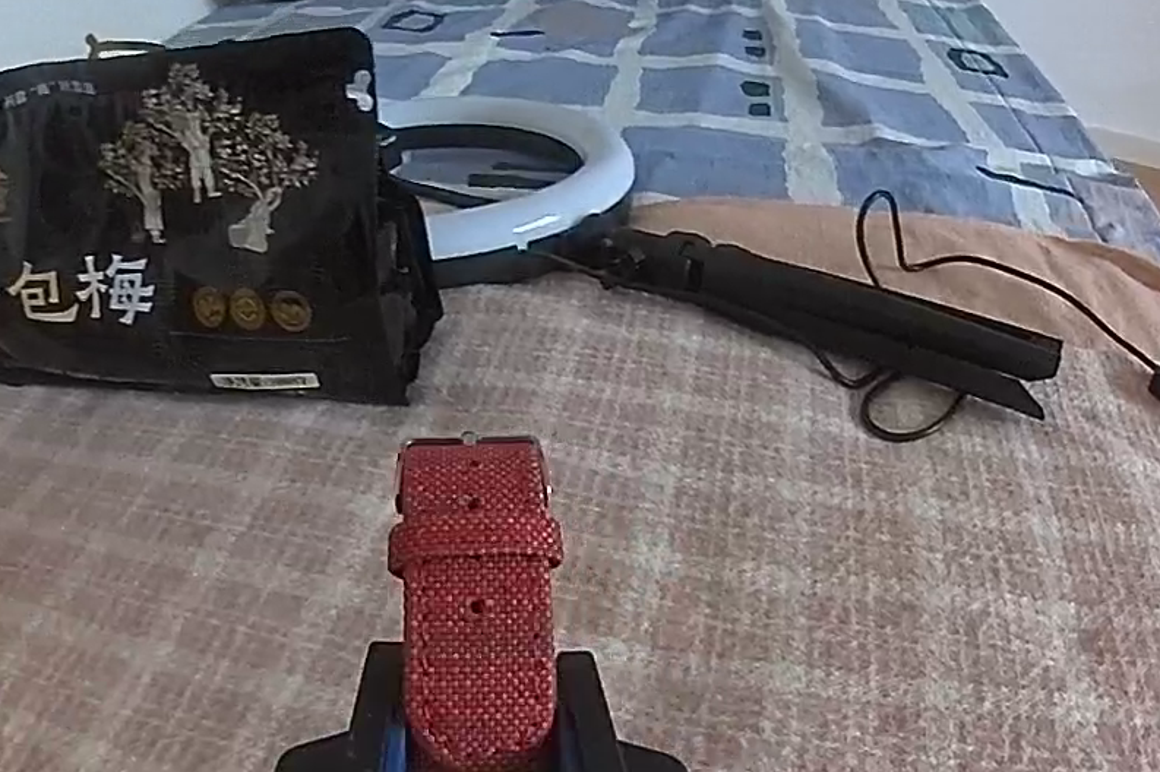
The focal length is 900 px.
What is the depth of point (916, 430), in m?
0.323
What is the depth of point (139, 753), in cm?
24.9
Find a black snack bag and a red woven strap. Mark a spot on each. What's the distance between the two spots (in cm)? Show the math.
Black snack bag: pixel (152, 220), depth ≈ 34.9 cm
Red woven strap: pixel (477, 543), depth ≈ 11.1 cm
Difference across the image ≈ 16.6 cm
Depth difference = 34.9 − 11.1 = 23.8 cm
Straight-line distance = √(difference across the image² + depth difference²) = √(16.6² + 23.8²) = 29.0 cm
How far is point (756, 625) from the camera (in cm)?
26.6
